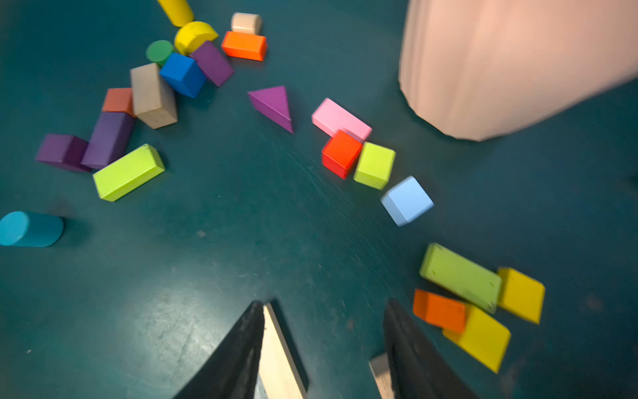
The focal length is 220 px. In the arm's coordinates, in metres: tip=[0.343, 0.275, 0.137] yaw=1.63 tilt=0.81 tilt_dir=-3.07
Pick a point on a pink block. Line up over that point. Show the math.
Pink block: at (331, 118)
Spot straight below the gripper: (322, 292)
Error right in the image ≈ 0.010 m
Error up in the image ≈ 0.167 m
Image right, in the arm's axes = (cos(yaw), sin(yaw)) = (cos(1.63), sin(1.63)) = (-0.059, 0.998)
Image up, in the arm's axes = (-sin(yaw), cos(yaw)) = (-0.998, -0.059)
Move = error right × image right + error up × image up = 0.010 × (-0.059, 0.998) + 0.167 × (-0.998, -0.059) = (-0.167, 0.000) m
New position = tip + move = (0.343, 0.275) + (-0.167, 0.000) = (0.176, 0.275) m
Distance to move = √((-0.167)² + 0.000²) = 0.167 m
Already lined up (within 0.02 m)? 0.167 ≥ 0.02, so no
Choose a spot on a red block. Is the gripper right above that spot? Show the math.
Red block: at (340, 154)
Spot straight below the gripper: (322, 292)
Error right in the image ≈ 0.017 m
Error up in the image ≈ 0.118 m
Image right, in the arm's axes = (cos(yaw), sin(yaw)) = (cos(1.63), sin(1.63)) = (-0.059, 0.998)
Image up, in the arm's axes = (-sin(yaw), cos(yaw)) = (-0.998, -0.059)
Move = error right × image right + error up × image up = 0.017 × (-0.059, 0.998) + 0.118 × (-0.998, -0.059) = (-0.119, 0.010) m
New position = tip + move = (0.343, 0.275) + (-0.119, 0.010) = (0.224, 0.285) m
Distance to move = √((-0.119)² + 0.010²) = 0.119 m
Lined up (within 0.02 m)? 0.119 ≥ 0.02, so no
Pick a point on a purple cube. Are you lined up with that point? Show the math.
Purple cube: at (213, 64)
Spot straight below the gripper: (322, 292)
Error right in the image ≈ -0.132 m
Error up in the image ≈ 0.237 m
Image right, in the arm's axes = (cos(yaw), sin(yaw)) = (cos(1.63), sin(1.63)) = (-0.059, 0.998)
Image up, in the arm's axes = (-sin(yaw), cos(yaw)) = (-0.998, -0.059)
Move = error right × image right + error up × image up = -0.132 × (-0.059, 0.998) + 0.237 × (-0.998, -0.059) = (-0.229, -0.146) m
New position = tip + move = (0.343, 0.275) + (-0.229, -0.146) = (0.114, 0.129) m
Distance to move = √((-0.229)² + (-0.146)²) = 0.272 m
Lined up (within 0.02 m)? 0.272 ≥ 0.02, so no
